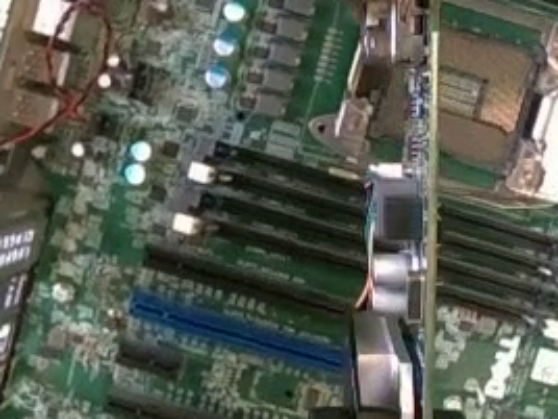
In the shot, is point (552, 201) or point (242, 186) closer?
point (552, 201)

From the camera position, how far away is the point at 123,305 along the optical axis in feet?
1.108

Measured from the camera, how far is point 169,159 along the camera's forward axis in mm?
331

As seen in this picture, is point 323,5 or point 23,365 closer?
point 323,5

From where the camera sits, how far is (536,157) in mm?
315

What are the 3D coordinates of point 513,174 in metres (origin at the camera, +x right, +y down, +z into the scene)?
(0.092, -0.014, 0.317)

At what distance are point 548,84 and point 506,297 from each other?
0.279ft

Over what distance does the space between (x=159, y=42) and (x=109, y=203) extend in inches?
2.65

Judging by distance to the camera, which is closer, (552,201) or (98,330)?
(552,201)

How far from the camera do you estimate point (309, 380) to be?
1.091ft

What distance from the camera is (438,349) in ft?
1.080

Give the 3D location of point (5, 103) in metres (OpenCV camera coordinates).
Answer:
(-0.101, -0.039, 0.309)

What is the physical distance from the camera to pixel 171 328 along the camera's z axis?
332mm

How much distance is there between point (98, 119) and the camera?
0.323 m

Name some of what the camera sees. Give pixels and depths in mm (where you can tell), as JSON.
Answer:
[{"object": "CPU socket", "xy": [494, 101], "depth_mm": 318}, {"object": "gpu", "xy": [394, 244]}]

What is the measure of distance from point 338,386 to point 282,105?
0.115m

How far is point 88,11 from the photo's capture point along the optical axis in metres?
0.314

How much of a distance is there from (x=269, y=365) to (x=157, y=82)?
123mm
